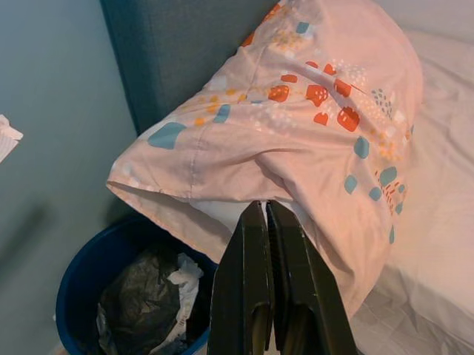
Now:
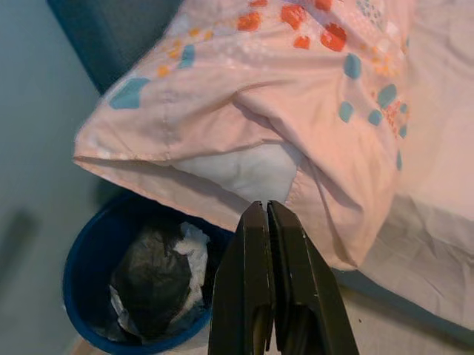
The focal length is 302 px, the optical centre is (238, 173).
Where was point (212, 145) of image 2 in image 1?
[230, 193]
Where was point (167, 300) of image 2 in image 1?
[152, 328]
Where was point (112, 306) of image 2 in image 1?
[96, 325]
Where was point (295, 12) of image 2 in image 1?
[319, 92]
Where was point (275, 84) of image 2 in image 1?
[293, 151]
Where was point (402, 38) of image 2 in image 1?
[407, 125]
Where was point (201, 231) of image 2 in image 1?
[196, 264]
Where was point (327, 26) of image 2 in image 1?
[344, 108]
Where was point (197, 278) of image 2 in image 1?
[184, 311]
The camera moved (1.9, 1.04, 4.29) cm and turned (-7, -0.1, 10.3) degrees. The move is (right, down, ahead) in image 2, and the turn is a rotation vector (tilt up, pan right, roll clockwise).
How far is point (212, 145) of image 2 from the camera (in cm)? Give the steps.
Match in image 1: (230, 193)
Lens distortion: small
With the camera's turn undone = (230, 193) rotated by (7, 0.1, -10.3) degrees = (231, 157)
Shift in x = 231 − 212 = 19 px
Pixels from centre = 231 − 238 = -7 px
Depth = (focal length × move right − pixels from centre × move ahead) / shift = (302 × 1.9 − (-7) × 4.29) / 19 = (573.8 − (-30.03)) / 19 = 603.83 / 19 = 31.8 cm
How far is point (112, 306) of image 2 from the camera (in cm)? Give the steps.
Match in image 1: (96, 325)
Lens distortion: small
With the camera's turn undone = (96, 325) rotated by (7, 0.1, -10.3) degrees = (129, 302)
Shift in x = 129 − 112 = 17 px
Pixels from centre = 129 − 238 = -109 px
Depth = (focal length × move right − pixels from centre × move ahead) / shift = (302 × 1.9 − (-109) × 4.29) / 17 = (573.8 − (-467.61)) / 17 = 1041.41 / 17 = 61.3 cm
